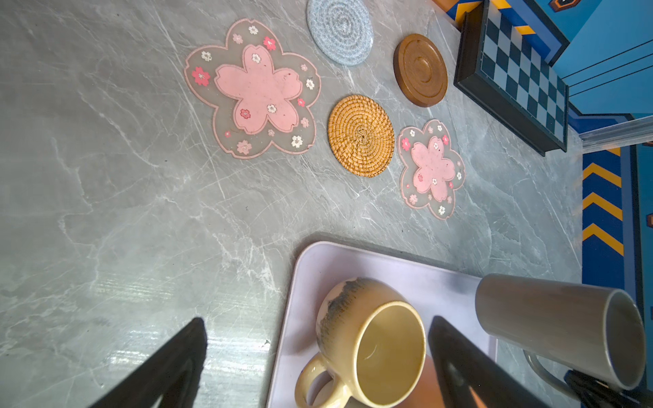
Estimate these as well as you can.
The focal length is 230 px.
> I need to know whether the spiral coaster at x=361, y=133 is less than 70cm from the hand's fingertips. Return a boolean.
true
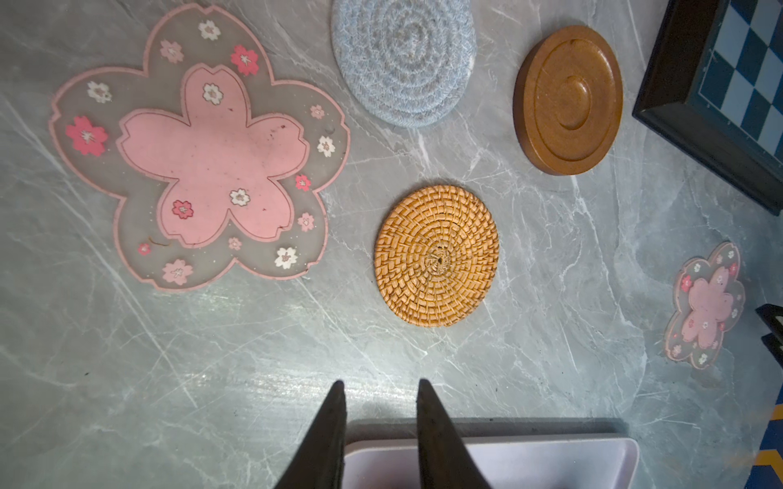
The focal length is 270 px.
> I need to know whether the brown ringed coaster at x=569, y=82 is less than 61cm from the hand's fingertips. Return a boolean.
true
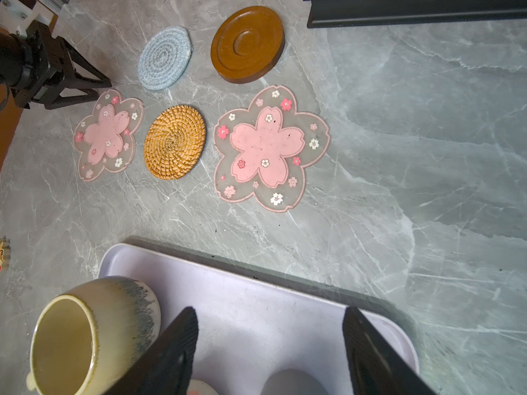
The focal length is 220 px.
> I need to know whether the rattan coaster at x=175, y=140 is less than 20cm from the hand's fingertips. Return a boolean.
false
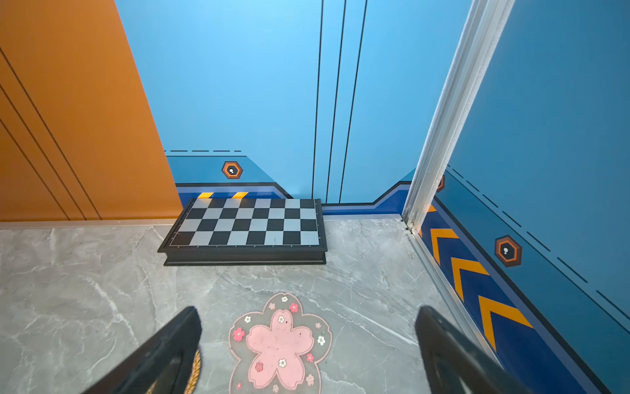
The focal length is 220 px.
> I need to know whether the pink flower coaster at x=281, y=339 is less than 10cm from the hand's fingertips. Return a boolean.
false
